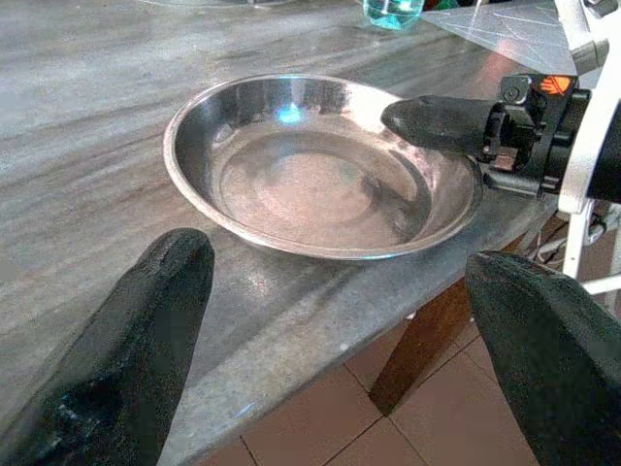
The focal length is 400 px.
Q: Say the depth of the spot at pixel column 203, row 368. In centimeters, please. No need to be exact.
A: 14 cm
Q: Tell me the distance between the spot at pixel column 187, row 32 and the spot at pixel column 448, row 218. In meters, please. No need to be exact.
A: 0.29 m
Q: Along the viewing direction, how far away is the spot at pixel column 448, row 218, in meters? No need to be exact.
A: 0.19 m
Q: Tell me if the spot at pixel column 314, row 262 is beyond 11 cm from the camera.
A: yes
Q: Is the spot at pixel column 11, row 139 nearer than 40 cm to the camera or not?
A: yes
